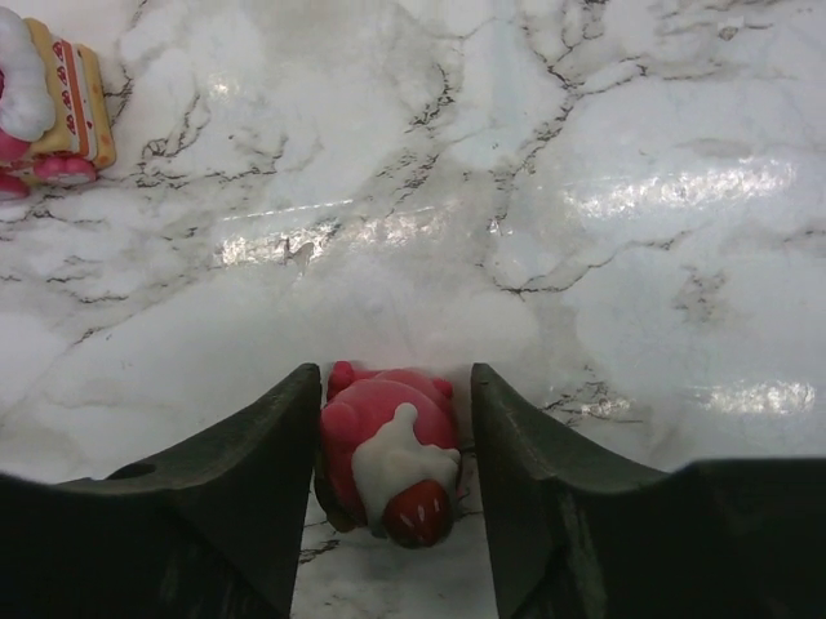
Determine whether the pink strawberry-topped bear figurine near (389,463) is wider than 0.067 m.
no
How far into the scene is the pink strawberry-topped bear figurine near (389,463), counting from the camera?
~0.117 m
